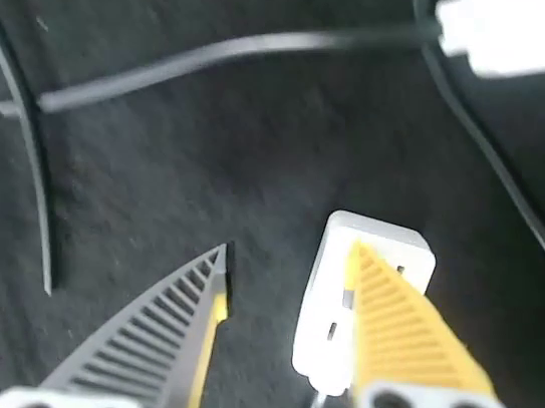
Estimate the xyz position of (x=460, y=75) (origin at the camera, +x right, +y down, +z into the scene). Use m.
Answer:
(0.050, -0.035, 0.124)

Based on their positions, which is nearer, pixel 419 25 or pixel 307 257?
pixel 419 25

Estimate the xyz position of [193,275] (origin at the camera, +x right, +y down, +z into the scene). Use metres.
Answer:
(-0.020, 0.018, 0.114)

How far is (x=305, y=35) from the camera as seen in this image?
122 mm

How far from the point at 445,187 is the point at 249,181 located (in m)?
0.057

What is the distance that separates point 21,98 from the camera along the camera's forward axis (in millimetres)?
132

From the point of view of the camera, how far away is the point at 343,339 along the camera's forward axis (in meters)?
0.140

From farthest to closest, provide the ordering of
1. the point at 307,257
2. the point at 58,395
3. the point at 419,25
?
the point at 307,257 → the point at 419,25 → the point at 58,395

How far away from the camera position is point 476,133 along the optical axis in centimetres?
12.8

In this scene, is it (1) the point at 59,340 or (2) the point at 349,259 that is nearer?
(2) the point at 349,259

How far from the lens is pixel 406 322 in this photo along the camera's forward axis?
0.343 feet

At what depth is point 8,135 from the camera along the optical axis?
5.36 inches

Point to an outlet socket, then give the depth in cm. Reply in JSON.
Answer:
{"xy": [325, 316], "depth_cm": 13.9}

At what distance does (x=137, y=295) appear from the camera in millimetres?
152

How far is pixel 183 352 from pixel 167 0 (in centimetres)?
9.0

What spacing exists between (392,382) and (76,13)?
0.395 ft

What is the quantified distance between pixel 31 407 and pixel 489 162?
0.124 m

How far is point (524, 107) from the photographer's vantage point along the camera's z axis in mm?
125
